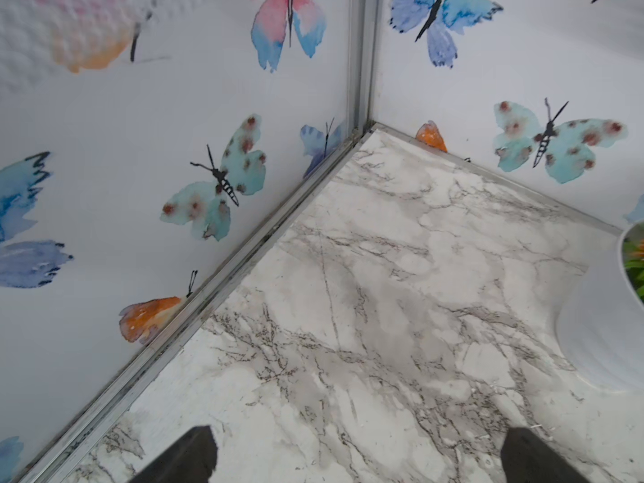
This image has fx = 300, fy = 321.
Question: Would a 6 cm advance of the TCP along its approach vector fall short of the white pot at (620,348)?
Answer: yes

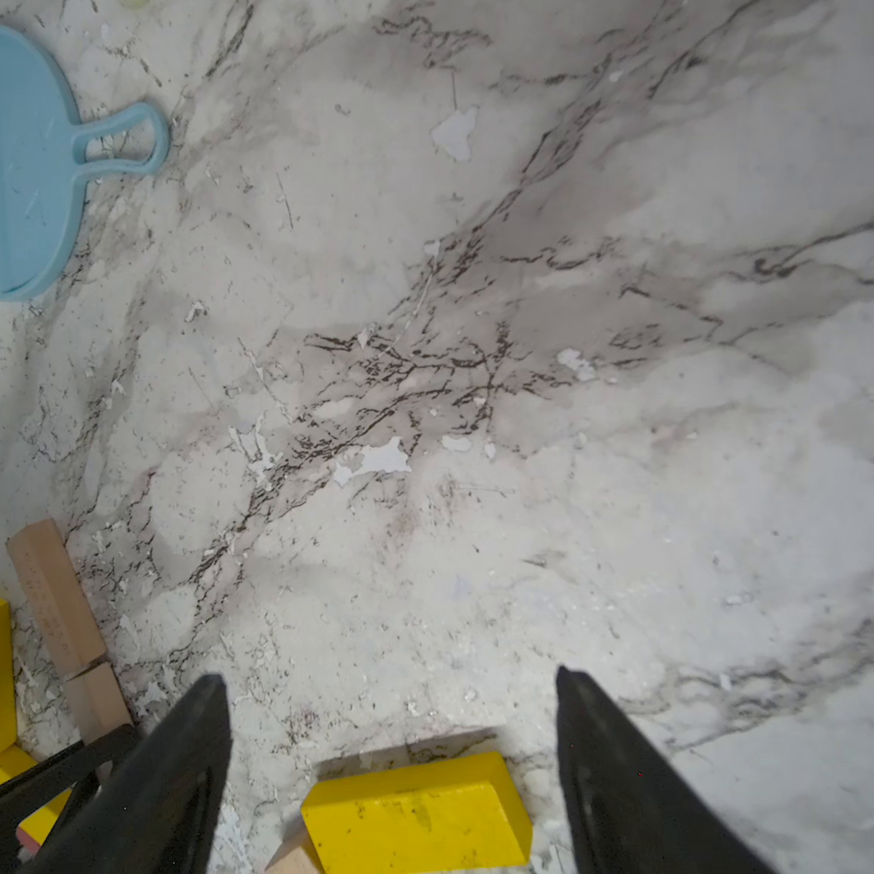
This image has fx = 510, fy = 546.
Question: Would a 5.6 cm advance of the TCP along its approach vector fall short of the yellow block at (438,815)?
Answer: no

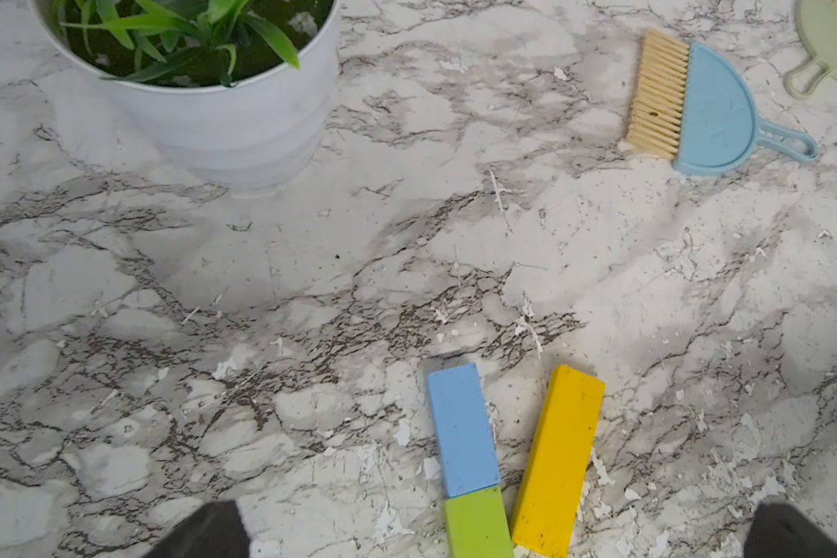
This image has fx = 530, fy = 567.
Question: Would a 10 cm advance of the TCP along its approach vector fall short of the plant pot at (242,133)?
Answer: yes

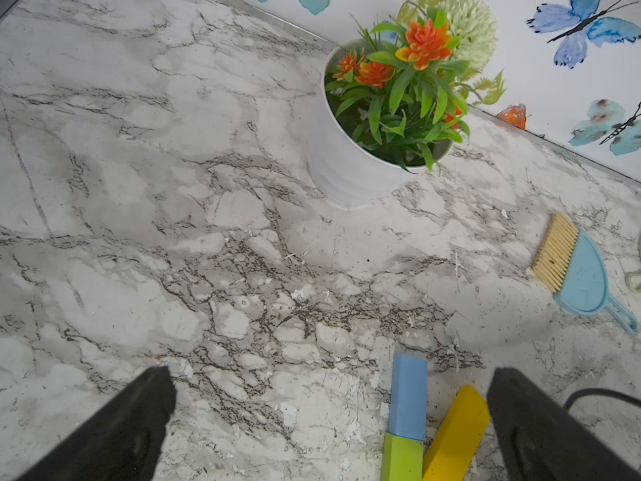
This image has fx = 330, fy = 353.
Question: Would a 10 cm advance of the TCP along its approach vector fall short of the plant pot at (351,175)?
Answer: yes

